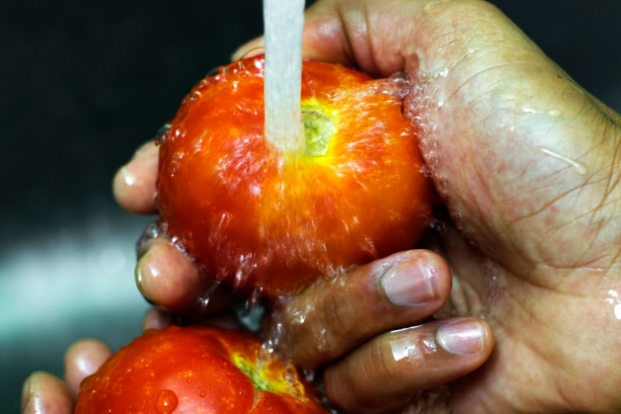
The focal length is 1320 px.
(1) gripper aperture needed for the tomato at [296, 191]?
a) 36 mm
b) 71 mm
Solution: b
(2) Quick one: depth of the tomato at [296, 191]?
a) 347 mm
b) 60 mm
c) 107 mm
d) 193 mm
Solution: a
